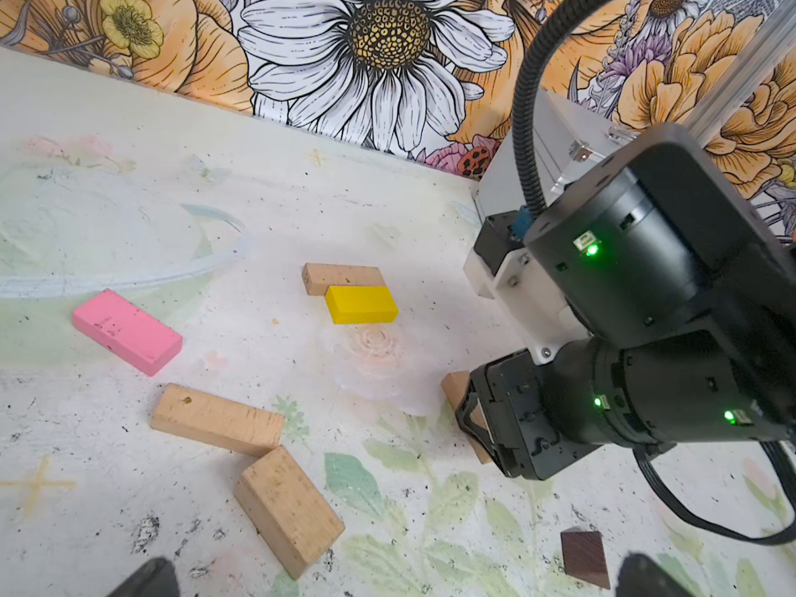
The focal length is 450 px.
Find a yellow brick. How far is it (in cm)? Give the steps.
Pixel: (356, 303)
Endpoints: (327, 305), (396, 305)
Apparent span = 396 - 327 = 69 px
Real span: about 6.4 cm
Depth = focal length * real span / apparent span = 450 * 6.4 / 69 = 41.7 cm
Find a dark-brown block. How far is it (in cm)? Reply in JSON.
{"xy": [580, 544], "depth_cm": 34.1}
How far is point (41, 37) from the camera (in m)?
0.48
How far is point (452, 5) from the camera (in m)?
0.56
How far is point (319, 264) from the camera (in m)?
0.43
